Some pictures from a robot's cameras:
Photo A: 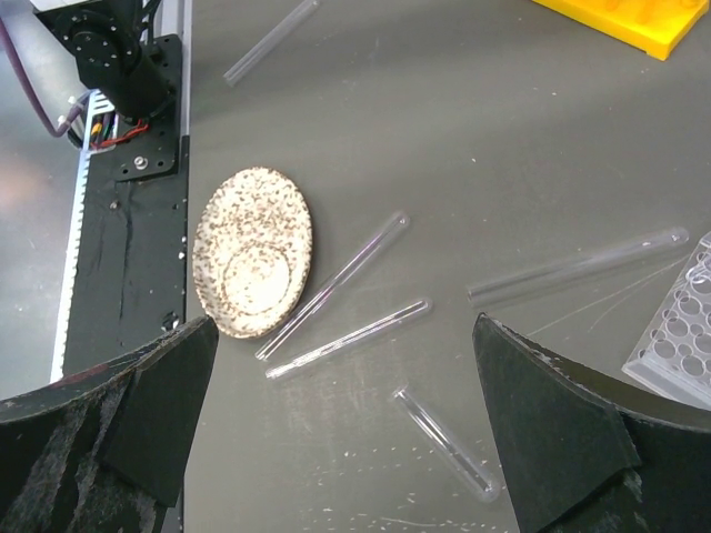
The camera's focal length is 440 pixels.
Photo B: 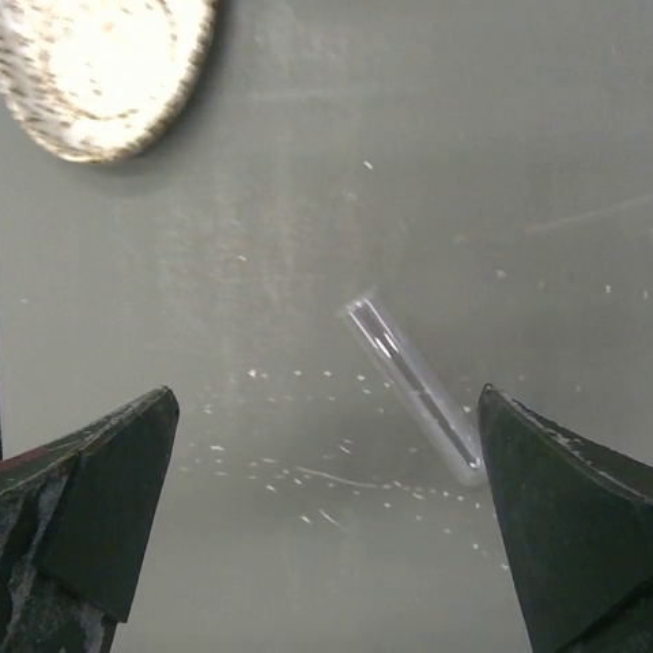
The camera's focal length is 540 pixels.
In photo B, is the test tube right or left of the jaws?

right

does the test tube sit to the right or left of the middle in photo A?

right

